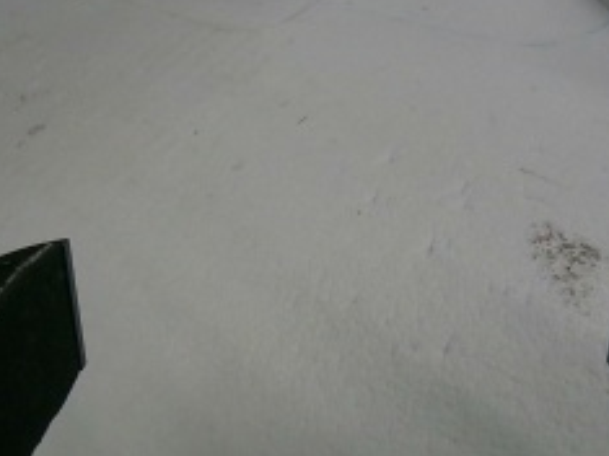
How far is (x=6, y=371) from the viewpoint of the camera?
0.232 feet

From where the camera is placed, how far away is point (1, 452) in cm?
6.9

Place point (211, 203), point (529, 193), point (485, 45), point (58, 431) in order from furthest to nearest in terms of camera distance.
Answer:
point (485, 45) → point (211, 203) → point (529, 193) → point (58, 431)

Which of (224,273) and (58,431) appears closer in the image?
(58,431)

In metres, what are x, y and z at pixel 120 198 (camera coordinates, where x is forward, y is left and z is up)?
(0.210, 0.069, 0.011)

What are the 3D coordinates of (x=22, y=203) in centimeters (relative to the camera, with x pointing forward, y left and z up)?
(21.9, 11.2, 1.0)

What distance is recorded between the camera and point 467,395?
0.451 ft

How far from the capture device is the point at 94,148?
9.24 inches

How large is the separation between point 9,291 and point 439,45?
0.682ft

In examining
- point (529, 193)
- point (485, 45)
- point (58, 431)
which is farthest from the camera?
point (485, 45)

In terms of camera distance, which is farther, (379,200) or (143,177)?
(143,177)

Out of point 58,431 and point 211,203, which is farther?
point 211,203

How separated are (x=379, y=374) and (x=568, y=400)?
4.4 cm

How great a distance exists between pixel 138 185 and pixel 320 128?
0.237ft

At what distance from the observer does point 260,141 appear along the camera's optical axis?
21.7 centimetres

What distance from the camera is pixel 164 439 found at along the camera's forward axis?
0.144 metres

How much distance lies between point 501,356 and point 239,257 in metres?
0.083

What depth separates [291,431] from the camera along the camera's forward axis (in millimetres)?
139

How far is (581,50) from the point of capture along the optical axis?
21.8 centimetres

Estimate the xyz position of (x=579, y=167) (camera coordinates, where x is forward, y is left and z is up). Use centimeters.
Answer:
(17.9, -8.6, 1.9)

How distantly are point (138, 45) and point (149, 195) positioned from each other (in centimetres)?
11.7

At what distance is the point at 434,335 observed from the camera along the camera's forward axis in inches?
5.91

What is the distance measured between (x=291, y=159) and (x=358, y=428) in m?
0.103
